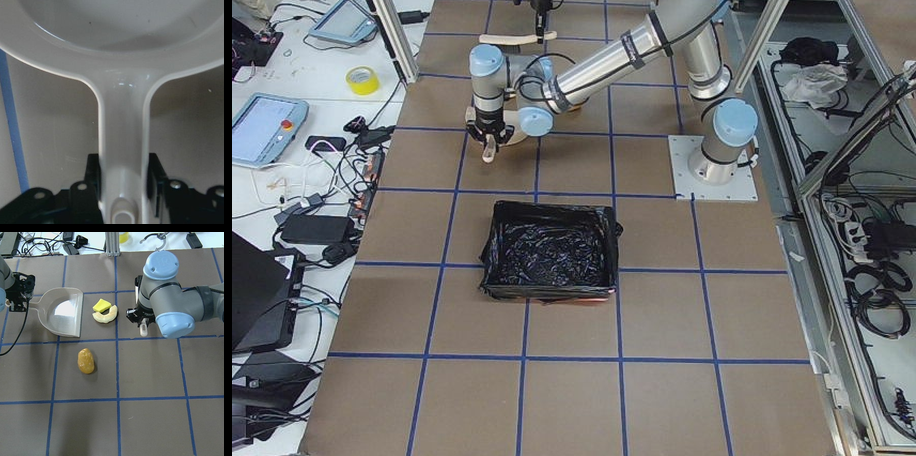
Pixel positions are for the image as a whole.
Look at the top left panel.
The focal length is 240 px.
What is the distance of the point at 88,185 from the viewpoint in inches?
4.40

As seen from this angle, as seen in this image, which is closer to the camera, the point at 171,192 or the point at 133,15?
the point at 171,192

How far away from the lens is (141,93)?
146 mm

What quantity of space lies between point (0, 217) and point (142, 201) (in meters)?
0.09

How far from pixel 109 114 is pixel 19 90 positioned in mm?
104

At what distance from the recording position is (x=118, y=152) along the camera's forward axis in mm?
151

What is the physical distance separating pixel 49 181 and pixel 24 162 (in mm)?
31

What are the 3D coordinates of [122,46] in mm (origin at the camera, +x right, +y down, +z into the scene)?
(8, -52, 189)

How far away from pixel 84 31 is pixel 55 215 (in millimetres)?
138

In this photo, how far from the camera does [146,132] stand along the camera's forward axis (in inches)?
5.81

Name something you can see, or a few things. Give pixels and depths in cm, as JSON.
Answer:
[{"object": "off-white dustpan", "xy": [122, 23], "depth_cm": 18.4}]

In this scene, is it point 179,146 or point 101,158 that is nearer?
point 101,158

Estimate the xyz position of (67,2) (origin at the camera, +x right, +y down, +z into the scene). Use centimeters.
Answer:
(-3.4, -8.3, 18.0)

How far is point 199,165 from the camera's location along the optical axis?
0.726 ft

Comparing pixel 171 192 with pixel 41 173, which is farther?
pixel 41 173

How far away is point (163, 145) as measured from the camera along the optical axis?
21.7 centimetres

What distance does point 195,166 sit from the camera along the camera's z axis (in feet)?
0.73

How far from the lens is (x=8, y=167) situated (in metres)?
0.23
